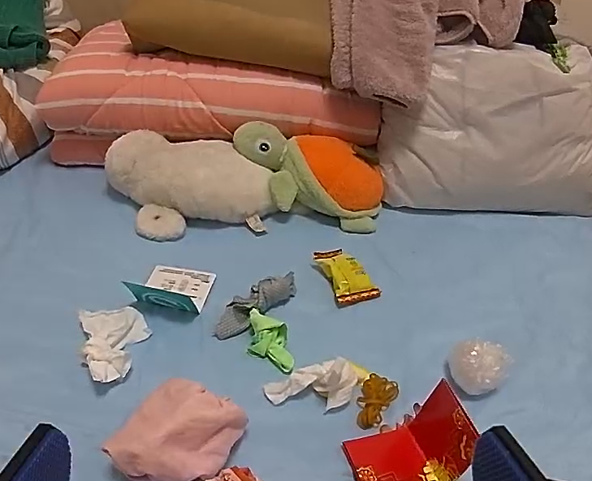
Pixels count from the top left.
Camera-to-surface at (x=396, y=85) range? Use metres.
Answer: ~0.713 meters
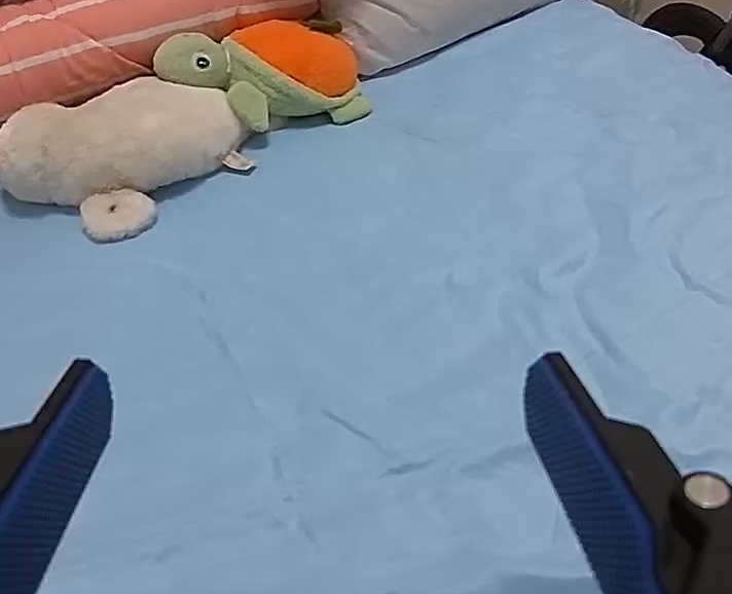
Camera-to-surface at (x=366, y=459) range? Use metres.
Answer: ~0.453 meters
